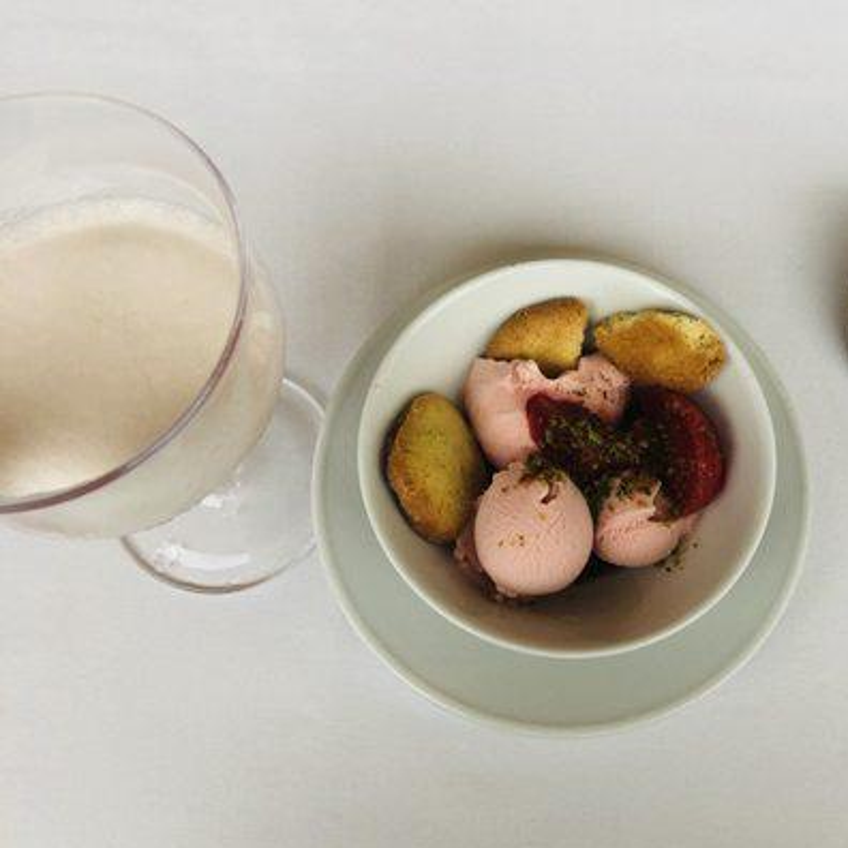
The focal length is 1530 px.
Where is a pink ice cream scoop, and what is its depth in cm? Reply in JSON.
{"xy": [527, 382], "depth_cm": 43.7}
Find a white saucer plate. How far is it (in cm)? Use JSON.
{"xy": [527, 673], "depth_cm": 43.6}
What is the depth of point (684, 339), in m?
0.43
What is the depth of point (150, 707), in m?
0.44
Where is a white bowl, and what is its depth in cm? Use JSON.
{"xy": [607, 594], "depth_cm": 43.6}
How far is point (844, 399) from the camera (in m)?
0.46
